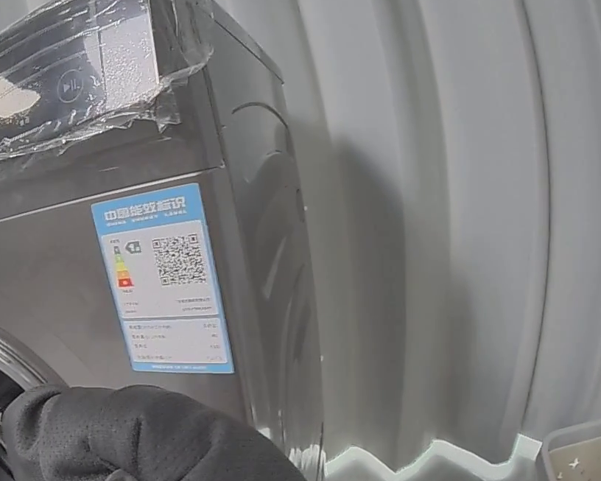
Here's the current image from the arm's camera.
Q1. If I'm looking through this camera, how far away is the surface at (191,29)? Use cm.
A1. I'd say 18.3 cm.

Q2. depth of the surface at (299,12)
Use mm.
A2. Estimated at 678 mm.

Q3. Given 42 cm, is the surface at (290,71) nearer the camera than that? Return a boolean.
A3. False

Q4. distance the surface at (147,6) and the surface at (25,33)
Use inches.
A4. That's roughly 3.5 in.

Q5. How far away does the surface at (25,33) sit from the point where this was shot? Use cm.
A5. About 17.5 cm.

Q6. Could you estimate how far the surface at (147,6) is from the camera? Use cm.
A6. 16.6 cm, roughly.

